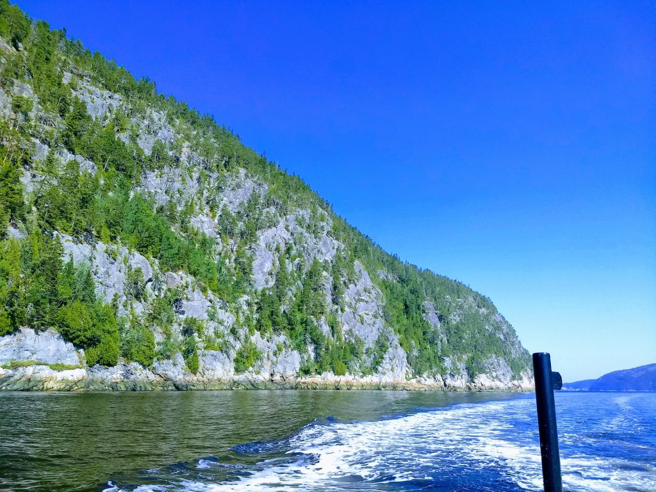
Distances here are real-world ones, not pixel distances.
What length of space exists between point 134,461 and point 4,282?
60209 mm

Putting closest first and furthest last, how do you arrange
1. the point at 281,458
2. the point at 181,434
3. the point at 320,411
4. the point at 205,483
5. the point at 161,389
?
the point at 205,483 < the point at 281,458 < the point at 181,434 < the point at 320,411 < the point at 161,389

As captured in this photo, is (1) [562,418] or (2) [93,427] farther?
(1) [562,418]

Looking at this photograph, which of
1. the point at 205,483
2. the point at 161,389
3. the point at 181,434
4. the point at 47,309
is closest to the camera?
the point at 205,483

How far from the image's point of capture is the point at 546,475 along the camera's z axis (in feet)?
19.0

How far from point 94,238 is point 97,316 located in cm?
1803

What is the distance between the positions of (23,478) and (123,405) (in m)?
26.7

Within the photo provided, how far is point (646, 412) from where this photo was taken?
49594mm

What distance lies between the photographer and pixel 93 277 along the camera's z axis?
73.4 metres

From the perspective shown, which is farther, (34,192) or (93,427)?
(34,192)

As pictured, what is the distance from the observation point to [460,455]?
17453 millimetres

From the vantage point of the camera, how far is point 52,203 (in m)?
71.4

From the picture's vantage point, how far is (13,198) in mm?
64375

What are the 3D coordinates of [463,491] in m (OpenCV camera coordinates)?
(4.26, 7.73, 11.95)

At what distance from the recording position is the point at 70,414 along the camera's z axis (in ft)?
89.4

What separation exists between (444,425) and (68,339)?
200 ft

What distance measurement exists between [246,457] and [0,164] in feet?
261

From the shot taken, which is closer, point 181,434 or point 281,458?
point 281,458

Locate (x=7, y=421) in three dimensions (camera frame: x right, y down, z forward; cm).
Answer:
(-1927, 1057, 2283)

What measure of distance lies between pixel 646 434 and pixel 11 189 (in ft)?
294

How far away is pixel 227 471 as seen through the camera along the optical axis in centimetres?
1294

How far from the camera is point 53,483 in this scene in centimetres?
1096

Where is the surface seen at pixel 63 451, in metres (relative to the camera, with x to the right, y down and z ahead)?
(-10.63, 8.29, 15.28)
